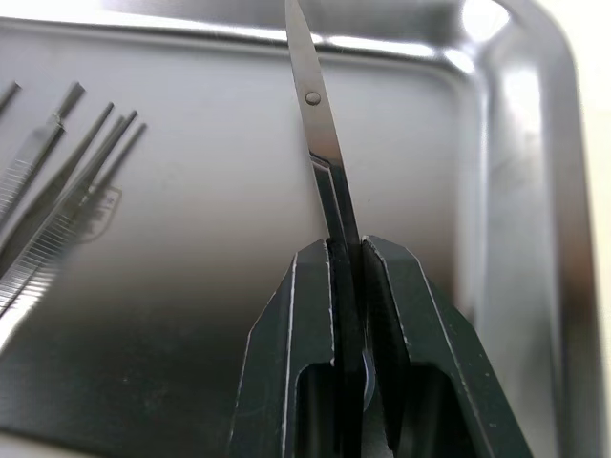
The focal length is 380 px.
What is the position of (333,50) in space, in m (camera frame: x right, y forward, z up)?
(0.010, 0.140, 0.067)

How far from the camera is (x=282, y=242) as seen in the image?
0.11m

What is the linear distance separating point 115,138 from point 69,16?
7.6cm

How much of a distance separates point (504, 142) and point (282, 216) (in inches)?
2.87

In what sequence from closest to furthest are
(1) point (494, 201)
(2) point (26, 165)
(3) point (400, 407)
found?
(3) point (400, 407), (1) point (494, 201), (2) point (26, 165)

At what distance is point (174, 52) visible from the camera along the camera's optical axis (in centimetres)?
15.5

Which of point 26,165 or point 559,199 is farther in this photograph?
point 26,165

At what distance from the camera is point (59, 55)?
16.0 cm

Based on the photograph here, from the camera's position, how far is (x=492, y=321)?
96mm

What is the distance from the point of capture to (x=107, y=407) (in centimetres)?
9.4

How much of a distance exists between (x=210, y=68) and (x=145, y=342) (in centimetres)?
10.7

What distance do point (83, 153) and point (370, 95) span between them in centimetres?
10.9

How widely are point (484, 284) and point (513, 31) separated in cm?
9.2

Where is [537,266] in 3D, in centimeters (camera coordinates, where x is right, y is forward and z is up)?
(6.0, 9.5, -1.1)

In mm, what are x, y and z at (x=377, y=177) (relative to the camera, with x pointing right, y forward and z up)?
(23, 121, 16)

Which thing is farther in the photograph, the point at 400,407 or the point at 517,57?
the point at 517,57

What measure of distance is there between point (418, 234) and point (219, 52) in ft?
0.36

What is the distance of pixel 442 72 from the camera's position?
13.5 centimetres

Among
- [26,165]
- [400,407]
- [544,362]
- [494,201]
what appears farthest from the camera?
[26,165]

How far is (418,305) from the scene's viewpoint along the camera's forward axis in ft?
0.22

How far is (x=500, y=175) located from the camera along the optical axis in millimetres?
111

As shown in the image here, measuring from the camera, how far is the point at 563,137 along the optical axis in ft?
0.35

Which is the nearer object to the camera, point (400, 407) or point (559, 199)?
point (400, 407)
